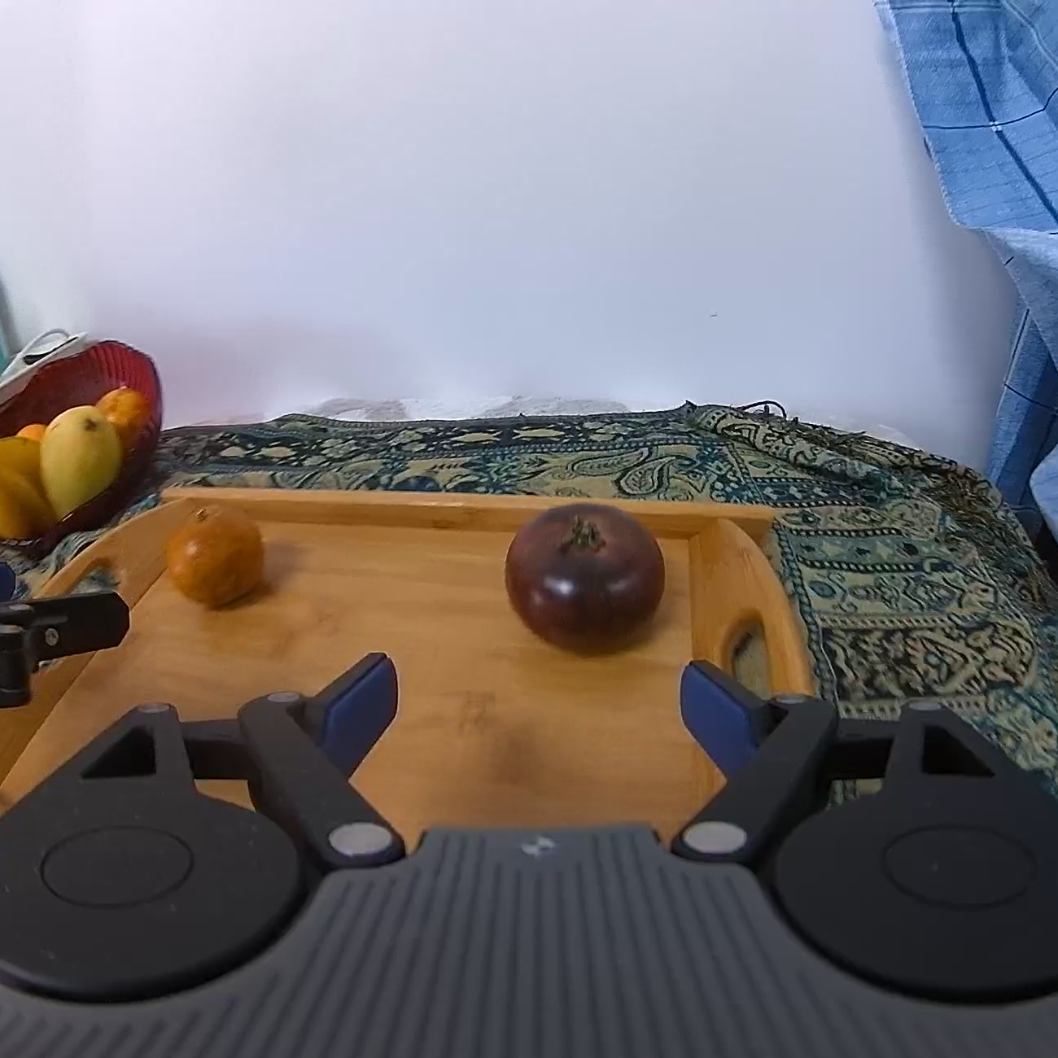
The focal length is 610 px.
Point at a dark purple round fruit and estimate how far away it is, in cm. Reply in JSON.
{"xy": [585, 576], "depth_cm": 22.7}
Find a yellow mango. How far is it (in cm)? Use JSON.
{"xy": [80, 456], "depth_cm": 34.7}
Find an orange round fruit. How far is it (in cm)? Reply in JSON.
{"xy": [215, 556], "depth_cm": 26.2}
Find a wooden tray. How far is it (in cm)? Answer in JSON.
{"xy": [467, 733], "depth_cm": 21.5}
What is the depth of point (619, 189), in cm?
44.3
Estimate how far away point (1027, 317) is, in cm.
37.3
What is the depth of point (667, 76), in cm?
38.2
